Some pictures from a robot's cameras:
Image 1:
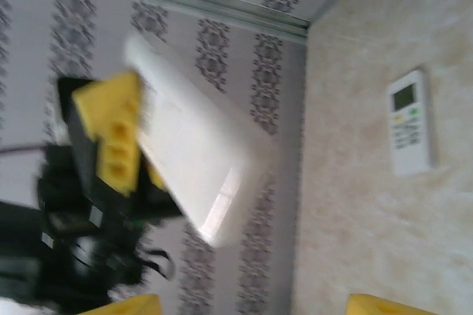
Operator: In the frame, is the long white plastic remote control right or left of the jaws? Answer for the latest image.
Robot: right
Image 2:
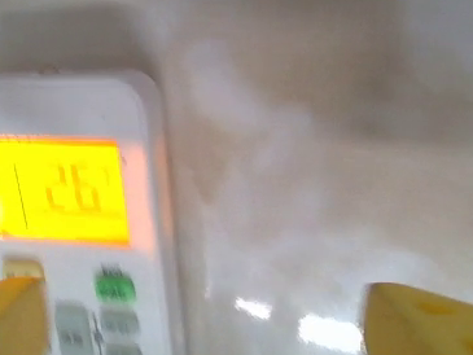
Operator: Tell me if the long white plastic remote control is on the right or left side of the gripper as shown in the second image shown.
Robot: left
